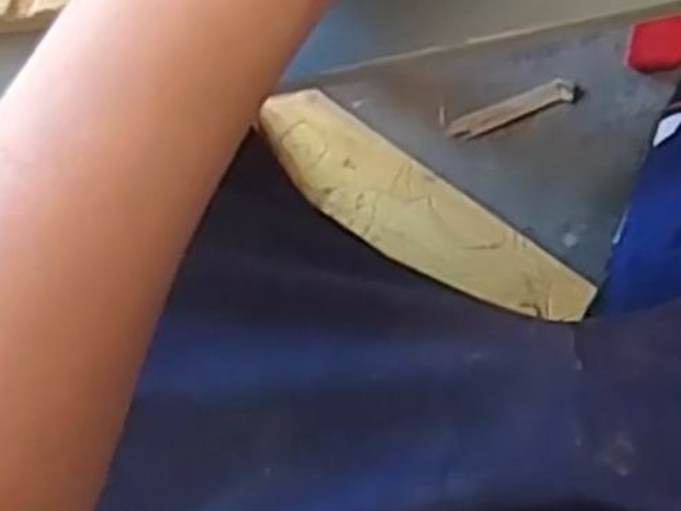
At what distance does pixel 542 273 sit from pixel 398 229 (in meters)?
0.107

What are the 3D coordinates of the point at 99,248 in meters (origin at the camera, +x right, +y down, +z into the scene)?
(-0.053, -0.002, 0.232)

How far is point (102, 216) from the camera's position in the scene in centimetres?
23.1

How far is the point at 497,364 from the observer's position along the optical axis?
1.221 ft

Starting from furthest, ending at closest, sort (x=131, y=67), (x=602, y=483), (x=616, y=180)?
(x=616, y=180) > (x=602, y=483) > (x=131, y=67)

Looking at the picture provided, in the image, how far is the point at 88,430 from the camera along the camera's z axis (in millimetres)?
255

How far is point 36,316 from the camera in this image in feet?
0.746

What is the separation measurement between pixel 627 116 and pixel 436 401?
1.501 ft

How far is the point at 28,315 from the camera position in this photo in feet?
0.744

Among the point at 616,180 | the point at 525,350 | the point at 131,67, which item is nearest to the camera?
the point at 131,67

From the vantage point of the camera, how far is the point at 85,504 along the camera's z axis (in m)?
0.267

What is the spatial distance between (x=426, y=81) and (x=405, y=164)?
76 millimetres

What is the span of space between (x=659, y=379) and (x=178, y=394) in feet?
0.547

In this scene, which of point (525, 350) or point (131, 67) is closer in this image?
point (131, 67)

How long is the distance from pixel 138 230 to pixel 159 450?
14.5 centimetres

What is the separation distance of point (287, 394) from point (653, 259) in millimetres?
369

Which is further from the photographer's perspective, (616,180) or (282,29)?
(616,180)

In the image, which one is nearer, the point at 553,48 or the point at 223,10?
the point at 223,10

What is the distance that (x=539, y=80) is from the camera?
768 millimetres

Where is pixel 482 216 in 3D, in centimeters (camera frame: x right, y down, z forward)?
(10.2, -2.9, 75.0)

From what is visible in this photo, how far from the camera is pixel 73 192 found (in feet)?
0.753

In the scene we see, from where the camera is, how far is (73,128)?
0.231 meters

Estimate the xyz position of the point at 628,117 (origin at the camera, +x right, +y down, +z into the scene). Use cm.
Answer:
(21.1, -10.1, 75.5)
